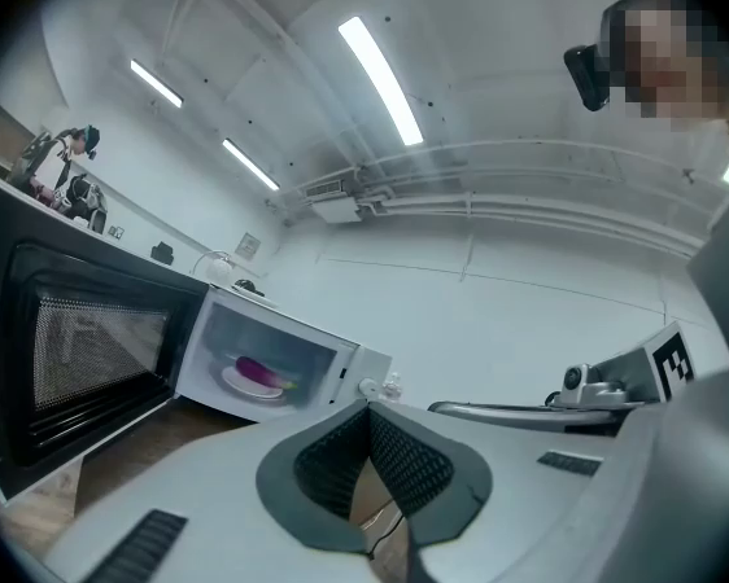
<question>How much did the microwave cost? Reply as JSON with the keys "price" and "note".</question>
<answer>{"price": null, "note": "The photo doesn't show what the microwave cost."}</answer>
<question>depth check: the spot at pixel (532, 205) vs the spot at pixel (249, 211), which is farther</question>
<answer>spot at pixel (249, 211)</answer>
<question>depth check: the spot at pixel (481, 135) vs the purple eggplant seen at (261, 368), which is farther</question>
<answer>spot at pixel (481, 135)</answer>
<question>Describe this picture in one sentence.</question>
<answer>A wide-angle view past a gripper's dark textured fingers shows an open microwave with a purple eggplant on a plate inside, in a white room with people nearby.</answer>
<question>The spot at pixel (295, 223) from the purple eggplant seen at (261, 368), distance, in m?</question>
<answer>4.96</answer>
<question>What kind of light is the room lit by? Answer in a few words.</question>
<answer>Bright white ceiling tube lights</answer>
